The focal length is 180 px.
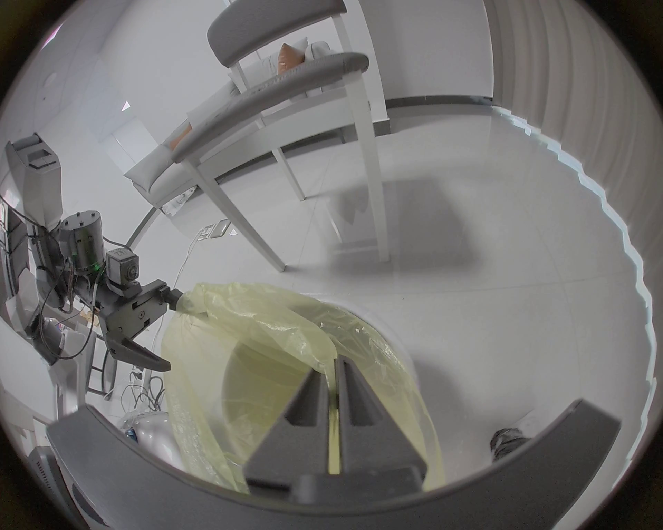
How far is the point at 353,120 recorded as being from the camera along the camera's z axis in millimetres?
209

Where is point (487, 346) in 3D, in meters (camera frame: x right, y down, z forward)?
(0.334, 0.173, 0.283)

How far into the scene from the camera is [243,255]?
69.7 cm

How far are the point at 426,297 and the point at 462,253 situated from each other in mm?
168

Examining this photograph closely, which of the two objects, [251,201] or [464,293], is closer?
[464,293]

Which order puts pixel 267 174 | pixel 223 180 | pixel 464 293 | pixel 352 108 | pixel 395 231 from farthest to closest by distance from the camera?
pixel 223 180 → pixel 267 174 → pixel 395 231 → pixel 464 293 → pixel 352 108

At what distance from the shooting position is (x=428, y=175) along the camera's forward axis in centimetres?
61.9

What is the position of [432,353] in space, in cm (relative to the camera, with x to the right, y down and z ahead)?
(21.3, 18.6, 32.3)

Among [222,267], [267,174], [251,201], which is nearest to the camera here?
[222,267]

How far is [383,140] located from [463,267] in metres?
0.90

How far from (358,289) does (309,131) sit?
0.36m

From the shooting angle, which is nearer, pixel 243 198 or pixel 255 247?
pixel 255 247

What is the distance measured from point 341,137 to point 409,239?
0.93 metres

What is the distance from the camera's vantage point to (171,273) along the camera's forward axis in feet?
2.83

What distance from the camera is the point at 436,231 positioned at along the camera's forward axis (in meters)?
0.47

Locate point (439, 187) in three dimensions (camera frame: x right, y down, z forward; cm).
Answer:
(39.9, -28.9, 56.6)

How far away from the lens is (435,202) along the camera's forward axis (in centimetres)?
53.2

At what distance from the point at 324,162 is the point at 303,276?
74.6 centimetres

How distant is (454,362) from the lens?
29.6 cm

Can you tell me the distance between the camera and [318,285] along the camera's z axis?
0.50 m

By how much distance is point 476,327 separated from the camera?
313 mm

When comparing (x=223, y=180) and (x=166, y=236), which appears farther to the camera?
(x=223, y=180)

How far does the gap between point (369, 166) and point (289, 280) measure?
402mm
